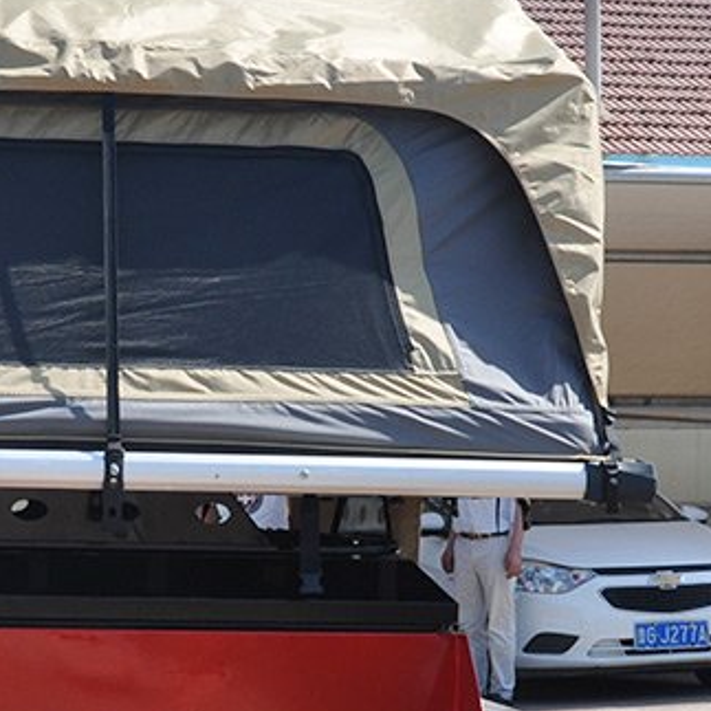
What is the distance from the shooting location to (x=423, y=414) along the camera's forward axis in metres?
5.18

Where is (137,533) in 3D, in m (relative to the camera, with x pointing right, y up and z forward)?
(-0.59, -0.48, 6.02)

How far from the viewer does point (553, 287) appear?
5.43 m

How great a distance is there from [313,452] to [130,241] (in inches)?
26.3

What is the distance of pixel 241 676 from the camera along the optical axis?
521 cm

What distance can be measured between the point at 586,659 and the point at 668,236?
329 centimetres

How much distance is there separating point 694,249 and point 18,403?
11.0 meters

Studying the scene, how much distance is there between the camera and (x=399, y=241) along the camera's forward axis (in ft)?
17.7

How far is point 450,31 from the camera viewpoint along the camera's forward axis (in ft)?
18.4

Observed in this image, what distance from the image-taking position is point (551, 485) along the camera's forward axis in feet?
17.0

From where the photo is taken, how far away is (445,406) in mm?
5209

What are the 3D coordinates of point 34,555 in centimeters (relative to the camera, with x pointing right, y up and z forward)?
(-81, -50, 555)

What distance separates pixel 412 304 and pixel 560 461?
509 mm

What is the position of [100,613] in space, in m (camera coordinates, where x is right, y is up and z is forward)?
(-0.59, -0.60, 5.15)

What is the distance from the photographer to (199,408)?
200 inches

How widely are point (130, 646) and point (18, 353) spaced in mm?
732

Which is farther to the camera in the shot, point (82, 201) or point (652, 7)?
point (652, 7)

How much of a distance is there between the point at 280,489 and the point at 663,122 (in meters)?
13.1

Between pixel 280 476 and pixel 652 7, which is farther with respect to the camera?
pixel 652 7

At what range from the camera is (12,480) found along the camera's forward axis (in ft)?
16.1

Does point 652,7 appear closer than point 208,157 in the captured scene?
No
